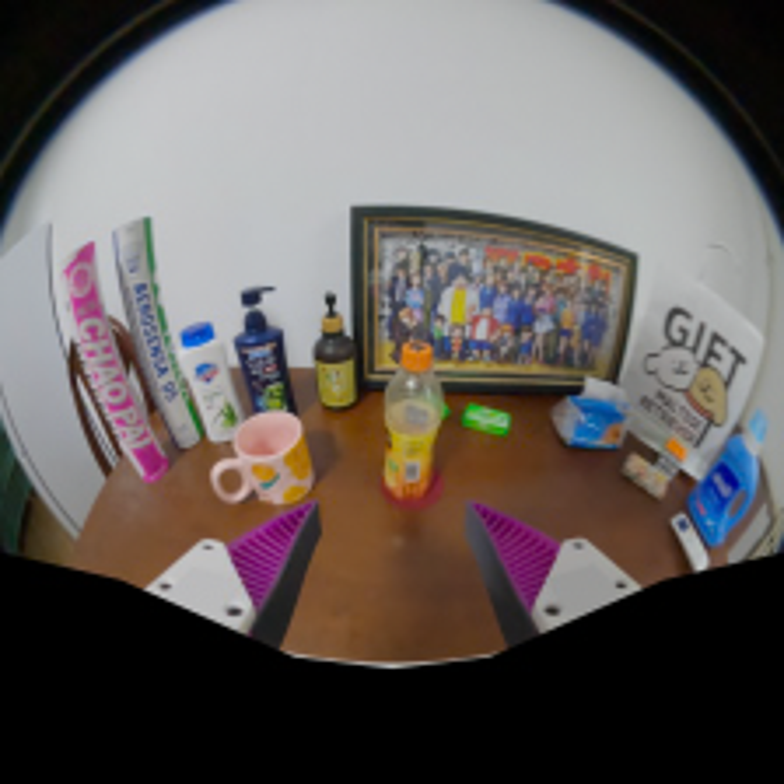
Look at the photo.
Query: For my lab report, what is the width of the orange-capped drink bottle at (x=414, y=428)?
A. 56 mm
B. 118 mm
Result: A. 56 mm
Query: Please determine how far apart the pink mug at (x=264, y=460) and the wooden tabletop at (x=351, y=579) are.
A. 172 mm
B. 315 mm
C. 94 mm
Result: A. 172 mm
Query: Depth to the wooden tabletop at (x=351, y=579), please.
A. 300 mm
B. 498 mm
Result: A. 300 mm
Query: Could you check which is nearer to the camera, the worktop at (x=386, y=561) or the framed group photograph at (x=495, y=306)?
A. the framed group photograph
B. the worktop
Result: B. the worktop
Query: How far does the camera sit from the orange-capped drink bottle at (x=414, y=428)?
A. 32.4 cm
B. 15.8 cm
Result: A. 32.4 cm
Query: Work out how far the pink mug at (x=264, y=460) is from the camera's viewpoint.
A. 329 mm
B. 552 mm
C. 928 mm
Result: A. 329 mm
